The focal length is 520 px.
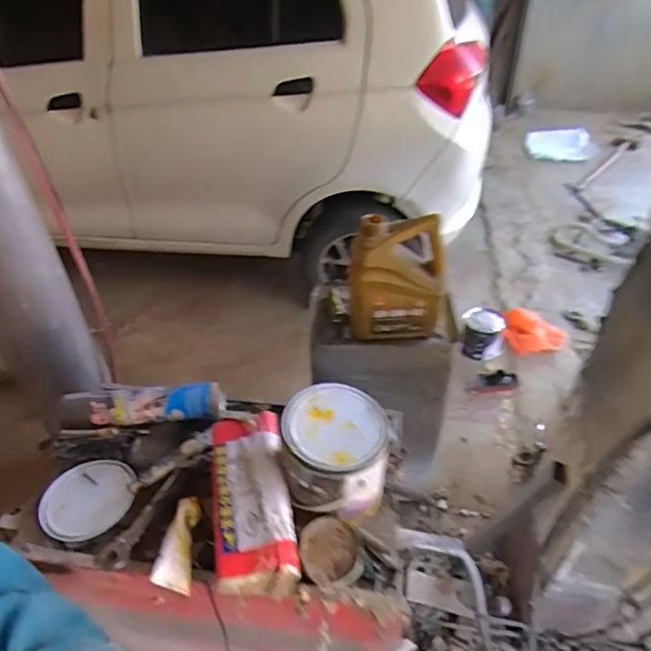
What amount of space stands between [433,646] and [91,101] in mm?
2270

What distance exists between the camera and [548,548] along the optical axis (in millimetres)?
1090

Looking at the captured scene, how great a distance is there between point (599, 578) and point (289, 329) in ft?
4.407

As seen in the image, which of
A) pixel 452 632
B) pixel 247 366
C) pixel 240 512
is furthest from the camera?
pixel 247 366

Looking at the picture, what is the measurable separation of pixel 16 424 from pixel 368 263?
148.3 cm

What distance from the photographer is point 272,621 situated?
0.752 m

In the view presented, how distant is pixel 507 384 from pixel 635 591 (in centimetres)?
94.8

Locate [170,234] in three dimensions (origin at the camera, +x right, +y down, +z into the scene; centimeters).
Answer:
(-64.6, -38.1, 217.2)

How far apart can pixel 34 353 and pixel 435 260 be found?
3.572 feet

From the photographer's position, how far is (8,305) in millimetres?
1290

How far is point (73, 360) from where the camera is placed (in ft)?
4.600

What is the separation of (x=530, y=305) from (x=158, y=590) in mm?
1958

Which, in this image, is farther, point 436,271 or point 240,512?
point 436,271

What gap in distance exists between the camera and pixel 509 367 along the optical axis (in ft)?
6.445

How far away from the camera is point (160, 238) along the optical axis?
2.181 meters

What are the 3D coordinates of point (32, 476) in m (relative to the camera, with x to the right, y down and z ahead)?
(-1.005, 0.517, 1.780)

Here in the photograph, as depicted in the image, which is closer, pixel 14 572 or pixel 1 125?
pixel 14 572

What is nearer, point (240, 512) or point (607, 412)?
point (240, 512)

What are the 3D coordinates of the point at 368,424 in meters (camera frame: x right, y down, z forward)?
(0.060, 0.139, 0.726)

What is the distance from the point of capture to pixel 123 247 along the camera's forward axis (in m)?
2.254

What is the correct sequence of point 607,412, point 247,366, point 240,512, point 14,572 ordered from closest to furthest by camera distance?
point 14,572 < point 240,512 < point 607,412 < point 247,366

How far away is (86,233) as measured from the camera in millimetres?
2195

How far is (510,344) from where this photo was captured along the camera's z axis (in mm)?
2023
